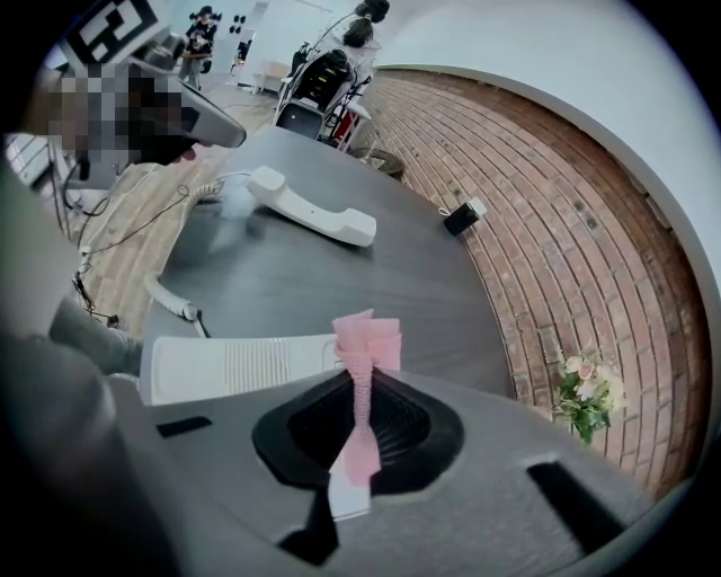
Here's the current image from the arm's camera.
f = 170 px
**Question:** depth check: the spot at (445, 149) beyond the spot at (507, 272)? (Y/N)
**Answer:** Y

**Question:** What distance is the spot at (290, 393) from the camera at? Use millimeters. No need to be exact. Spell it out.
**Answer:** Sixty-six millimetres

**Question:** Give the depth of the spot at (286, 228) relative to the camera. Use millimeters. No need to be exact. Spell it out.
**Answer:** Two hundred twenty-eight millimetres

